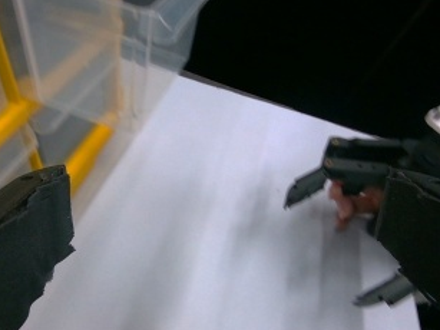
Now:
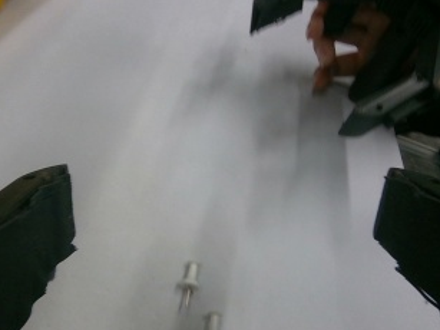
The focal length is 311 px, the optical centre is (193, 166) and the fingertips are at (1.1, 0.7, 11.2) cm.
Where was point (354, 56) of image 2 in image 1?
[370, 200]
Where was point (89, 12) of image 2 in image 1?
[155, 162]
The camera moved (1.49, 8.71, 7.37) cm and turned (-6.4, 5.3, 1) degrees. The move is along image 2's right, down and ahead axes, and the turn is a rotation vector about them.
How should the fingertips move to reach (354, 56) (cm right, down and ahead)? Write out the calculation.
Match in image 1: (370, 200)
Lens distortion: small
With the camera's turn undone = (370, 200) rotated by (6.4, -5.3, -1) degrees = (333, 162)
Parallax in y = 162 - 56 = 106 px
Pixels from centre = 162 - 166 = -4 px
Depth = (focal length * move down - pixels from centre * move ahead) / parallax = (311 * 8.71 - (-4) * 7.37) / 106 = (2708.81 - (-29.48)) / 106 = 2738.29 / 106 = 25.8 cm
Right of the camera = (x - centre x) * depth / focal length = (354 - 193) * 25.8 / 311 = 13.4 cm
Down from the camera = (y - centre y) * depth / focal length = (56 - 166) * 25.8 / 311 = -9.1 cm
From the fingertips = (right, down, depth) - fingertips = (13.4, -9.1, 25.8) - (1.1, 0.7, 11.2) = (12.3, -9.8, 14.6) cm
Between the fingers? no
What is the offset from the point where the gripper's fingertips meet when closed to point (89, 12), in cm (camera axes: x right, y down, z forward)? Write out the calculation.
Match in image 1: (155, 162)
Lens distortion: small
With the camera's turn undone = (155, 162) rotated by (6.4, -5.3, -1) degrees = (125, 128)
Parallax in y = 128 - 12 = 116 px
Pixels from centre = 128 - 166 = -38 px
Depth = (focal length * move down - pixels from centre * move ahead) / parallax = (311 * 8.71 - (-38) * 7.37) / 116 = (2708.81 - (-280.06)) / 116 = 2988.87 / 116 = 25.8 cm
Right of the camera = (x - centre x) * depth / focal length = (89 - 193) * 25.8 / 311 = -8.6 cm
Down from the camera = (y - centre y) * depth / focal length = (12 - 166) * 25.8 / 311 = -12.8 cm
From the fingertips = (right, down, depth) - fingertips = (-8.6, -12.8, 25.8) - (1.1, 0.7, 11.2) = (-9.7, -13.5, 14.6) cm
Between the fingers? no
